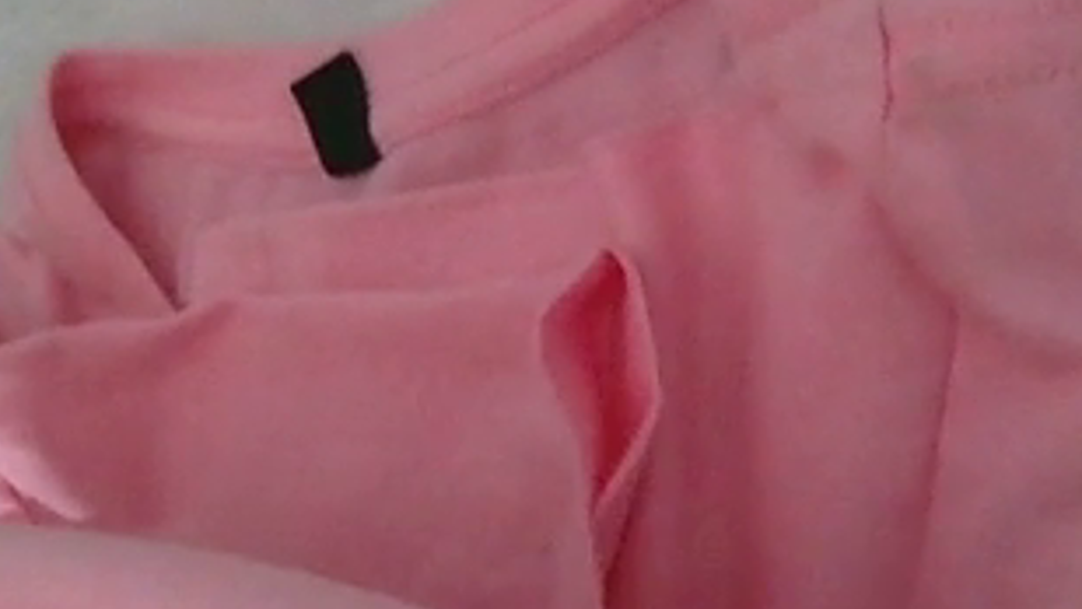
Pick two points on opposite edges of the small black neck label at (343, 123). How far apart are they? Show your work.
Actual span ≈ 2.1 cm
Edges: (321, 68), (363, 172)
Span in pixels = √((363 − 321)² + (172 − 68)²) = 112 px
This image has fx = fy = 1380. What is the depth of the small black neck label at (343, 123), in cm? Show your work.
Depth = focal length × actual span / span in pixels = 1380 × 2.1 / 112 = 25.9 cm
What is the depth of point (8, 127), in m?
0.318
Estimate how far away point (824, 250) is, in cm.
19.8
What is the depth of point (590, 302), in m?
0.217
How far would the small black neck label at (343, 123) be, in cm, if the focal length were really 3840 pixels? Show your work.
Depth = focal length × actual span / span in pixels = 3840 × 2.1 / 112 = 72.0 cm
